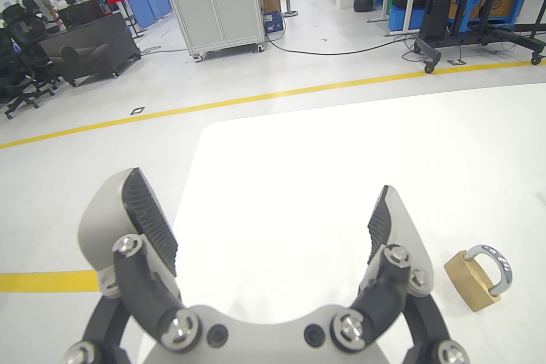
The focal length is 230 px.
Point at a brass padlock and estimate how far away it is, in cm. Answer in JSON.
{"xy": [473, 277], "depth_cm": 19.1}
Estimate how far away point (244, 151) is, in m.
0.395
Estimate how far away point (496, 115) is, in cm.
36.0
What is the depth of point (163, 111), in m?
2.276
